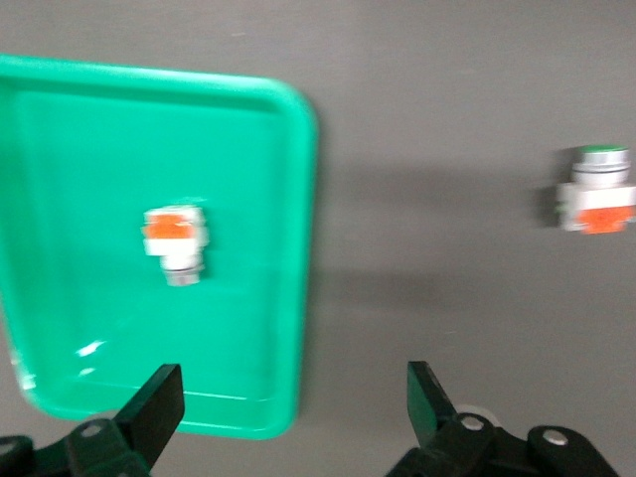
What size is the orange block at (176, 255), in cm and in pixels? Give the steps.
Real span ~ 6.6 cm
Edge pixels: (173, 205), (178, 285)
Span in pixels = sqrt((178 - 173)**2 + (285 - 205)**2) = 80 px
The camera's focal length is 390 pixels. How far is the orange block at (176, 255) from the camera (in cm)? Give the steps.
Depth = focal length * real span / span in pixels = 390 * 6.6 / 80 = 32.2 cm
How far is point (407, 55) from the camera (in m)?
0.275
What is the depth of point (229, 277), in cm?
34.7
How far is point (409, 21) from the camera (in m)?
0.268
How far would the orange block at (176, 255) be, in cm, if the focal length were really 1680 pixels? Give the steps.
Depth = focal length * real span / span in pixels = 1680 * 6.6 / 80 = 138.6 cm
